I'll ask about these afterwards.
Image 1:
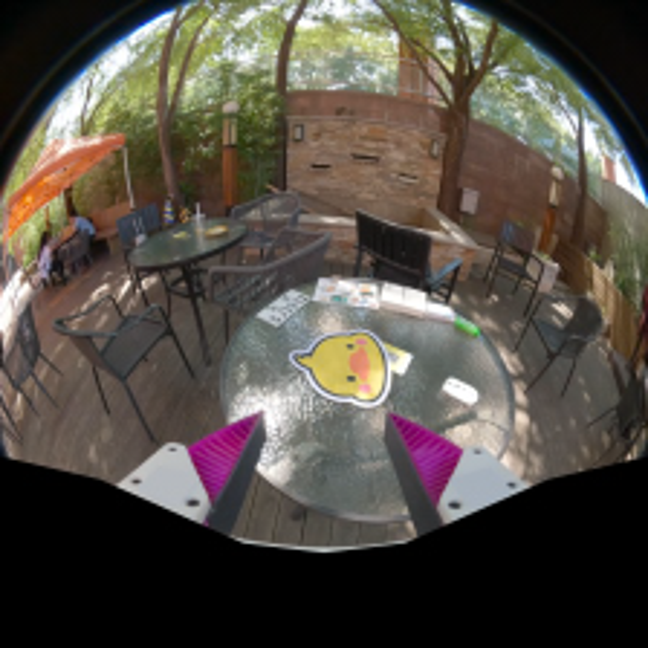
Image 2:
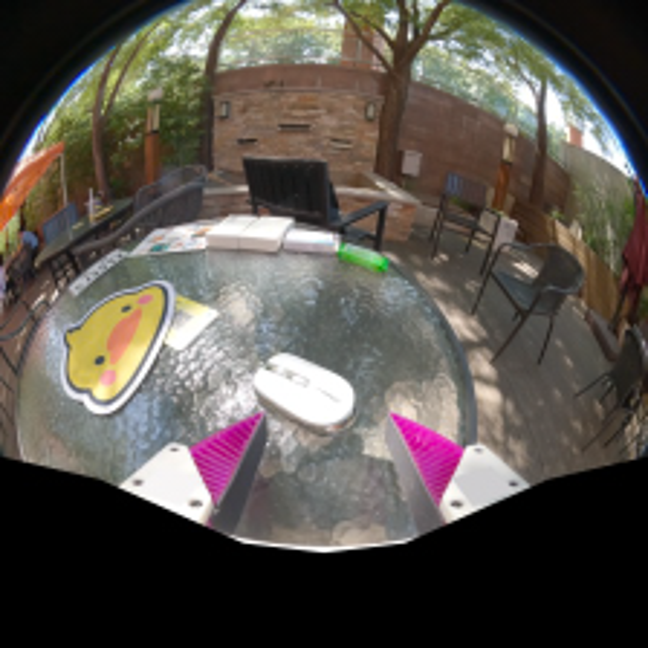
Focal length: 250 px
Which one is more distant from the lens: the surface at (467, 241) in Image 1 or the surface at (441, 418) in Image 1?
the surface at (467, 241) in Image 1
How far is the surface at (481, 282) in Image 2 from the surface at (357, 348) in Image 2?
229.7 centimetres
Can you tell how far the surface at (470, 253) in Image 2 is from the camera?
254.5 centimetres
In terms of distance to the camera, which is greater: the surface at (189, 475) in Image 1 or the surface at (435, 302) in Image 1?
the surface at (435, 302) in Image 1
